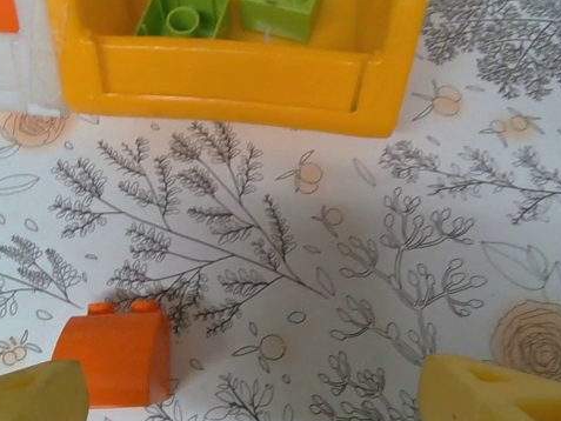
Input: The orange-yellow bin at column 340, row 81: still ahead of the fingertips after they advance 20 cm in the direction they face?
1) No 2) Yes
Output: 1
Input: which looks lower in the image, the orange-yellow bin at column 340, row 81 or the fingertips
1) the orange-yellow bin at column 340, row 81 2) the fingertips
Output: 2
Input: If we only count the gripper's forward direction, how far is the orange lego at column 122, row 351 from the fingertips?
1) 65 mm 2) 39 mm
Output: 2
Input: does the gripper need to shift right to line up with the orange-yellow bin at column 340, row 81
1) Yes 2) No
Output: 1
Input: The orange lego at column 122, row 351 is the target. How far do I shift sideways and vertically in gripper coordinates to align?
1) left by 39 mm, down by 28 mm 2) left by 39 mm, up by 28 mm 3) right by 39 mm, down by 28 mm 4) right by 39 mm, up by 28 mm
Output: 1
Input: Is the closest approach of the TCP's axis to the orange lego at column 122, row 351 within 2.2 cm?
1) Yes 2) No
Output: 2
